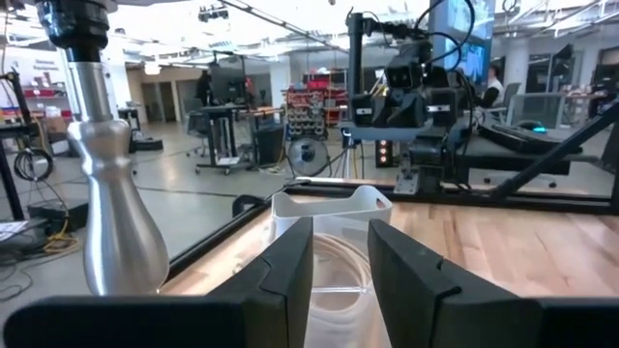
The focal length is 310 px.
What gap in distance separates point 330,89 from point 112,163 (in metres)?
5.034

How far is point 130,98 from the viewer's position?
5434 mm

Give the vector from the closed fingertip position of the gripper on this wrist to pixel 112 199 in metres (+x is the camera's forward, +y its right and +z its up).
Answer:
(0.112, -0.153, 0.003)

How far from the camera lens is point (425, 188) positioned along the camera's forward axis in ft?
2.463

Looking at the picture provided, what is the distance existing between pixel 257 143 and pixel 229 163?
1.649 ft

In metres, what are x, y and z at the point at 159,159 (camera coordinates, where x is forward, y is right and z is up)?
(5.330, -2.618, 0.318)

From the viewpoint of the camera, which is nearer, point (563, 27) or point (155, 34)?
point (563, 27)

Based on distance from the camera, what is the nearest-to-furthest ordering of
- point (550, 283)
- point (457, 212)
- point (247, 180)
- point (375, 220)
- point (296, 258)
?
point (296, 258)
point (375, 220)
point (550, 283)
point (457, 212)
point (247, 180)

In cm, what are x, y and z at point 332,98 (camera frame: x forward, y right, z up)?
(506.3, 32.0, 128.4)

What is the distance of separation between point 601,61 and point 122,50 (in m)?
7.211

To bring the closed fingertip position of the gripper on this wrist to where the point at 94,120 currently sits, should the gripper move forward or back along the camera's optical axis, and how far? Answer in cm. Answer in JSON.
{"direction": "forward", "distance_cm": 10.1}

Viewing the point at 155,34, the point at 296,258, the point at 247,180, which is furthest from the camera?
the point at 155,34

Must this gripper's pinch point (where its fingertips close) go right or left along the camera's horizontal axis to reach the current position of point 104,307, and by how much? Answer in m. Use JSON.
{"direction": "left", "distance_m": 0.034}

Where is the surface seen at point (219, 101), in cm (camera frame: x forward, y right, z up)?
(403.0, -120.2, 97.5)

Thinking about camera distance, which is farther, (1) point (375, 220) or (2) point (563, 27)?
(2) point (563, 27)

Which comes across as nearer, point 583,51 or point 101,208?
point 101,208

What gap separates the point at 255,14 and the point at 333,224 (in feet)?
17.019

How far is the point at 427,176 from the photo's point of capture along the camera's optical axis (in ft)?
2.401

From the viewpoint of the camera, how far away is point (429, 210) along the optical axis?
2.265 ft

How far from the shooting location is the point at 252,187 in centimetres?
376.7

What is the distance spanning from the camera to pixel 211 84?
12.691 feet

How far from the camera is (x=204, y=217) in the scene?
2926mm

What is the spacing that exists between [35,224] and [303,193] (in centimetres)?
287.5

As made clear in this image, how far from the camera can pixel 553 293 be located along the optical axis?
39.4 cm

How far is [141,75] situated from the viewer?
5.583 metres

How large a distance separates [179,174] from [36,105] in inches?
99.90

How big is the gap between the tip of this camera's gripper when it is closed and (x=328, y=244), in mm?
304
